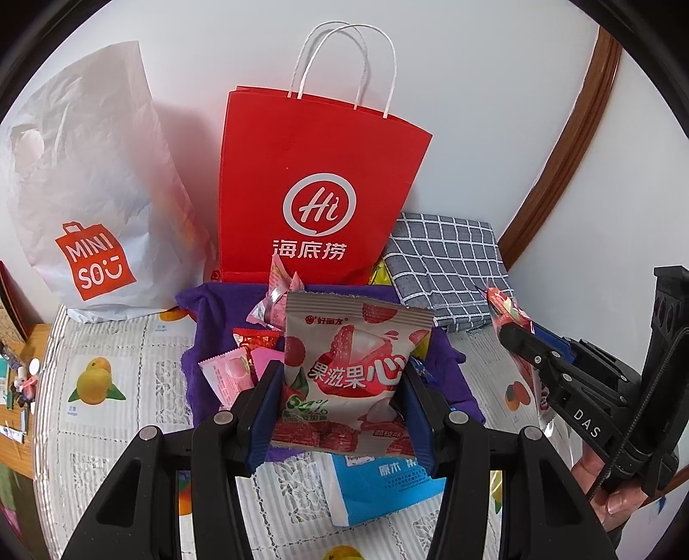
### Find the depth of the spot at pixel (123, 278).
21.9 centimetres

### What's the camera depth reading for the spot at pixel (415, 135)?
24.8 centimetres

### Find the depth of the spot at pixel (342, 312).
9.2 centimetres

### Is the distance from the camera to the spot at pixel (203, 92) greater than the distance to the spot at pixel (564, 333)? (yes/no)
no

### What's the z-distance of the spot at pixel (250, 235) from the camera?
28.9 centimetres

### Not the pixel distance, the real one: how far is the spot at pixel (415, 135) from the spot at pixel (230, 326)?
32.1 centimetres

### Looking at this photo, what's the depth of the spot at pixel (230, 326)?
31.7 centimetres

